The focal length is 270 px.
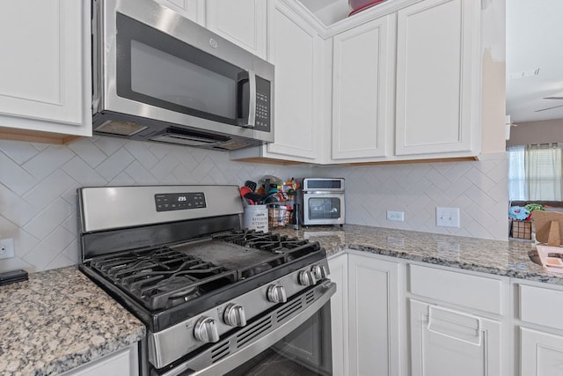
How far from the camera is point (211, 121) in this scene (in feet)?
3.76

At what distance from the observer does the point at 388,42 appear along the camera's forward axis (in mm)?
1657

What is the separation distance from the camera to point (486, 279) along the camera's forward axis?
3.76 feet

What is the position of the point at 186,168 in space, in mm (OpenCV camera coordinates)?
(-508, -104, 1472)

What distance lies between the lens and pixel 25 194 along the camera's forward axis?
997 mm

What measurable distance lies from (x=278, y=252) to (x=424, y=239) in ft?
3.30

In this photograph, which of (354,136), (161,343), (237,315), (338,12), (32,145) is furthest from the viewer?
(338,12)

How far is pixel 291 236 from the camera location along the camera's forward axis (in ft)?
5.52

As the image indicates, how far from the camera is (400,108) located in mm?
1612

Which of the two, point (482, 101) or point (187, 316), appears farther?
point (482, 101)

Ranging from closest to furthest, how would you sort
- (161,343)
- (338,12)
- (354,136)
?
(161,343) → (354,136) → (338,12)

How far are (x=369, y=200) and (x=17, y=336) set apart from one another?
1942 millimetres

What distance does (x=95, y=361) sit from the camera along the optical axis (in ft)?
1.93

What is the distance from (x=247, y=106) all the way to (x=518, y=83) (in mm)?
5188

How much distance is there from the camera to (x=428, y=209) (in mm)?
1819

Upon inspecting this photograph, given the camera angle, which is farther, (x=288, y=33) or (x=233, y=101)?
(x=288, y=33)

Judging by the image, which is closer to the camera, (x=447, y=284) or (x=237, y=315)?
(x=237, y=315)

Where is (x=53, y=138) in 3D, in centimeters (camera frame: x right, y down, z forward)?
(-86, -18, 103)

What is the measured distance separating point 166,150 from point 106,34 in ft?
2.01

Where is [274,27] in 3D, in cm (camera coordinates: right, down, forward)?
(-4, -88, 151)

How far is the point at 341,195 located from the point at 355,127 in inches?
19.3

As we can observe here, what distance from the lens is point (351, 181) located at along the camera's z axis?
7.10 feet

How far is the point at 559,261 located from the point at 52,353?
1.68m
